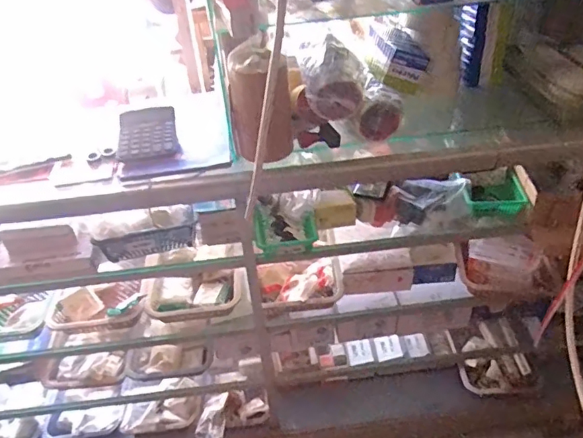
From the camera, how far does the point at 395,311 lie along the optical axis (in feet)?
4.594

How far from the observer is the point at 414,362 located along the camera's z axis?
161.0cm

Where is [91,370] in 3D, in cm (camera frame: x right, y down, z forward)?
(-54.8, 41.5, 138.4)

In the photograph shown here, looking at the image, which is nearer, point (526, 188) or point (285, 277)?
point (526, 188)

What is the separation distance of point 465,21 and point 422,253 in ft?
1.796

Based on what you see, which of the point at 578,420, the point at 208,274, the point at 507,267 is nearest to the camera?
the point at 507,267

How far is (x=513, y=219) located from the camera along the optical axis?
45.77 inches

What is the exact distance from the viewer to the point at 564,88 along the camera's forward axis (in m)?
1.023

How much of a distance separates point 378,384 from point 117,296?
855mm

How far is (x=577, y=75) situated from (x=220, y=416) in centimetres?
124.9

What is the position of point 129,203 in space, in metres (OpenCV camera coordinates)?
(-0.322, -0.031, 1.007)

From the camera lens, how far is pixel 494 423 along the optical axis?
1.573 metres

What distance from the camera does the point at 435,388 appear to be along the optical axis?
161.2cm

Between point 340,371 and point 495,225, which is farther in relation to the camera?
point 340,371

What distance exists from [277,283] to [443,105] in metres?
0.597

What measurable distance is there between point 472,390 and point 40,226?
1315mm

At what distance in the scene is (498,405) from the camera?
1571 millimetres

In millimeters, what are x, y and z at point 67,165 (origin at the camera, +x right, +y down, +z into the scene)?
(-459, -109, 1036)

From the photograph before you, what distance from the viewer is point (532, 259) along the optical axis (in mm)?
1177

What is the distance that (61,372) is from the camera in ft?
4.521

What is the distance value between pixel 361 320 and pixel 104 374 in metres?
0.716

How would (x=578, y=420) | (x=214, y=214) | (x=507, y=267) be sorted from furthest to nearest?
1. (x=578, y=420)
2. (x=507, y=267)
3. (x=214, y=214)

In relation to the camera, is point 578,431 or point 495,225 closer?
point 495,225
